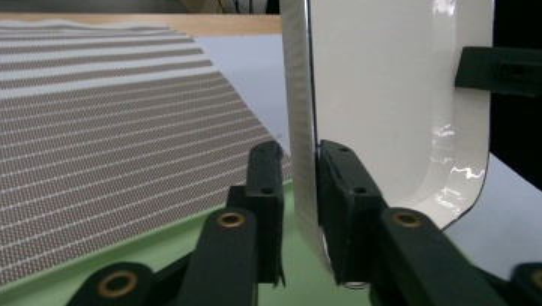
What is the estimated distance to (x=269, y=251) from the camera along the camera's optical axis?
79 mm

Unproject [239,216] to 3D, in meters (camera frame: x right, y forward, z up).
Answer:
(-0.007, 0.072, -0.014)

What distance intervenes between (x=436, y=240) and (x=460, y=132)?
6.29 inches

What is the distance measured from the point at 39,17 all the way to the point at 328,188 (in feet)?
1.377

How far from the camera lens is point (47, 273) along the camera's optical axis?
0.528ft

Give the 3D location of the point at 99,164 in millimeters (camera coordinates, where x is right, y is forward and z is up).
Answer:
(-122, 229, -8)

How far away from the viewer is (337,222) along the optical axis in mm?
80

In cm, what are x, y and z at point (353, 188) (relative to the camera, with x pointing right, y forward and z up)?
(1.9, 7.7, -0.8)

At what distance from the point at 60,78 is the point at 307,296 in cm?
26.4

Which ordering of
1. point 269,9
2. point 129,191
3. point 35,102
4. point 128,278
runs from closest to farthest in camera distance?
point 128,278 < point 129,191 < point 35,102 < point 269,9

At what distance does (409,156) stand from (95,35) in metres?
0.331

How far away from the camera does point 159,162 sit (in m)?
0.246

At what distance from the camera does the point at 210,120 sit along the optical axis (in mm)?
296

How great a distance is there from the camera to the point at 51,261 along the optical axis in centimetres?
17.6

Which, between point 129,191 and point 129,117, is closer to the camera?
point 129,191

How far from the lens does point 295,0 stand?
99 millimetres

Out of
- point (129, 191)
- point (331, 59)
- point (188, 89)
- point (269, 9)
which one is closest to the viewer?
point (331, 59)

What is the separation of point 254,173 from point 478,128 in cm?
16.7

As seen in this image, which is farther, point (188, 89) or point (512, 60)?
point (188, 89)

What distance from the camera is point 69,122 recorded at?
0.245 meters

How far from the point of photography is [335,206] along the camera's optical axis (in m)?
0.081

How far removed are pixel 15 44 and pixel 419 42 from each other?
332 mm

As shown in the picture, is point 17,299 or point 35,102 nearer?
point 17,299
